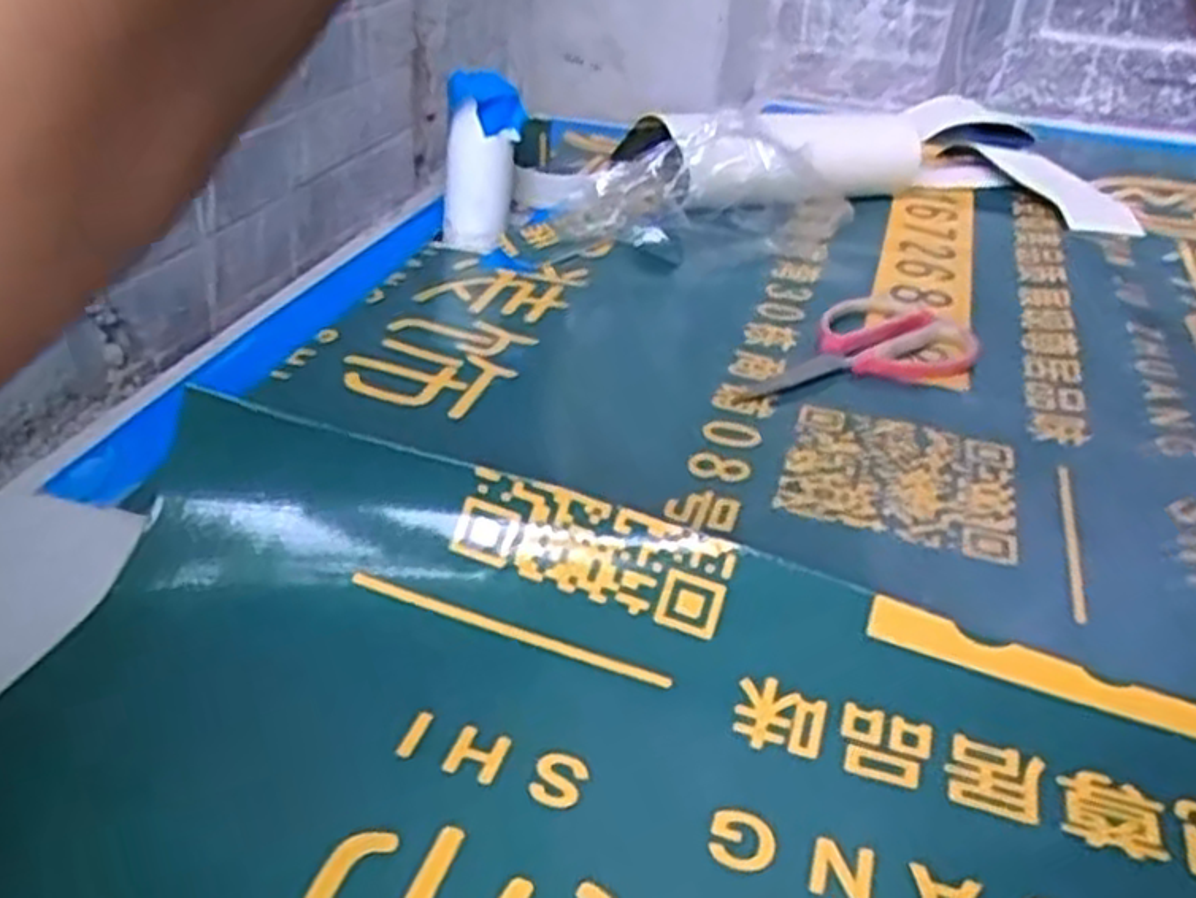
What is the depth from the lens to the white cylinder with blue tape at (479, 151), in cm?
80.2
